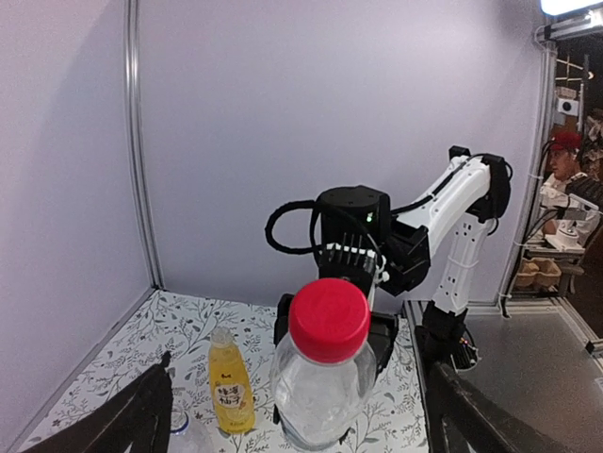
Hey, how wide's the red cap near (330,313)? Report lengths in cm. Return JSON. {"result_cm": 3.1}
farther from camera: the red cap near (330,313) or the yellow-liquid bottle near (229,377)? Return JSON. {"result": "yellow-liquid bottle"}
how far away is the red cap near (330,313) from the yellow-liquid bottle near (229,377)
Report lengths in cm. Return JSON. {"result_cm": 36.4}
